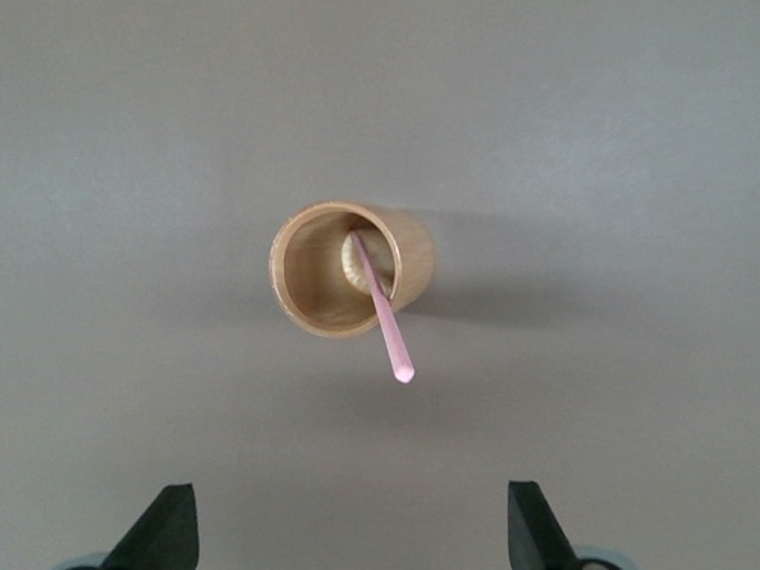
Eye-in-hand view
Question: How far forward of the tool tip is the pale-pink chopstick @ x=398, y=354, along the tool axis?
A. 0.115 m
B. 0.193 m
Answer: A. 0.115 m

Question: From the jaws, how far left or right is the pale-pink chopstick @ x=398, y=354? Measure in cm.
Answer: right 1.5 cm

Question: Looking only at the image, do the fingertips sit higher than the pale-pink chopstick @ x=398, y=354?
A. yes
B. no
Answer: B. no

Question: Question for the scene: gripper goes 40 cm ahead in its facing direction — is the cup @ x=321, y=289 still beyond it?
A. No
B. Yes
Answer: A. No

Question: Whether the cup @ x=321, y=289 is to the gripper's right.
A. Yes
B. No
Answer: B. No

